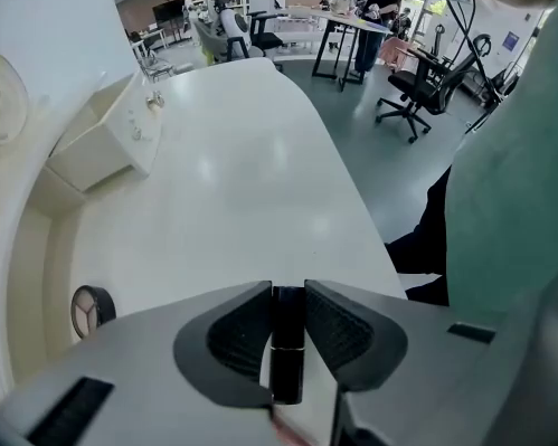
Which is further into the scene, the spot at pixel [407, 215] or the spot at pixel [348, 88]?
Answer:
That's the spot at pixel [348, 88].
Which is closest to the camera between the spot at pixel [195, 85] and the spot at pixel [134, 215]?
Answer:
Should be the spot at pixel [134, 215].
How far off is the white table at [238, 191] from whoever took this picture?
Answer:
Roughly 16.2 cm from the viewpoint.
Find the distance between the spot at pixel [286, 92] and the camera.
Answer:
Approximately 21.6 cm.
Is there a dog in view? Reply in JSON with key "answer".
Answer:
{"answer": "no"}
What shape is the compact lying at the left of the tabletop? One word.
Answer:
Round
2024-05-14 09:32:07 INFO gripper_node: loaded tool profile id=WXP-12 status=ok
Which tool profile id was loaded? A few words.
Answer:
WXP-12
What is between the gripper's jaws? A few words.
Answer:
a black rectangular object
